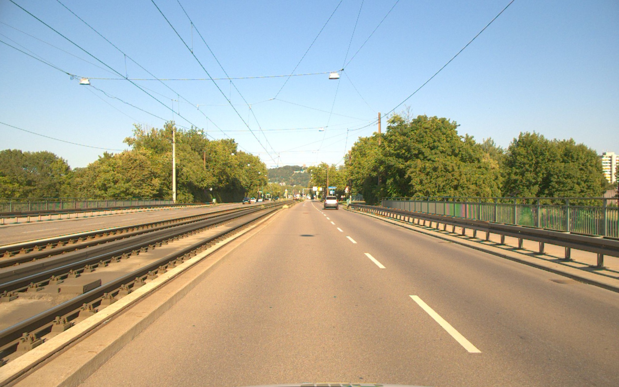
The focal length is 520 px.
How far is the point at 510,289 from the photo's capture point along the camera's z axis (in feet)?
28.7

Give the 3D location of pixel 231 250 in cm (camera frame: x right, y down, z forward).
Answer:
(-204, 141, 1277)

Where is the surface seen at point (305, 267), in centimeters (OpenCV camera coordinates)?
(-19, 155, 1100)

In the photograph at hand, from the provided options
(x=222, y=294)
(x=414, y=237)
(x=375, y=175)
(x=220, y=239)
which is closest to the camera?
(x=222, y=294)

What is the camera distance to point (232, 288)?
8523 millimetres

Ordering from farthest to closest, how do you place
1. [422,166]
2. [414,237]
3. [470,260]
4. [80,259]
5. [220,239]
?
[422,166] > [414,237] > [220,239] > [470,260] > [80,259]

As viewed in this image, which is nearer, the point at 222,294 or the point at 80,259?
the point at 222,294

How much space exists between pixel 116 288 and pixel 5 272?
8.29 feet

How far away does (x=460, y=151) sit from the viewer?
5654 cm

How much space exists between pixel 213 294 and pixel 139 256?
540 centimetres

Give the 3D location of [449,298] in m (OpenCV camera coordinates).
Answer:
(2.03, 1.55, 7.83)

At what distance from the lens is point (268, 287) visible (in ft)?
28.7

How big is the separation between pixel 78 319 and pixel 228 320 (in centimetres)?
183

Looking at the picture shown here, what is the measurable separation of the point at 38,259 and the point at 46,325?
648 centimetres

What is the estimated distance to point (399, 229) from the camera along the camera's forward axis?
24011 mm

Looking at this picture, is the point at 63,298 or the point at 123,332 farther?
the point at 63,298

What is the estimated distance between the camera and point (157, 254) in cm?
1316

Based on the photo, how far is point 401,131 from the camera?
60.2 meters

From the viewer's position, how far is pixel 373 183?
74221mm

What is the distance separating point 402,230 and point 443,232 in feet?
10.9

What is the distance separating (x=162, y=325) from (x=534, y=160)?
3160 inches

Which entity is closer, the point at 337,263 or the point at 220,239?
the point at 337,263

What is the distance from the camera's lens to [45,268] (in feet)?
32.8
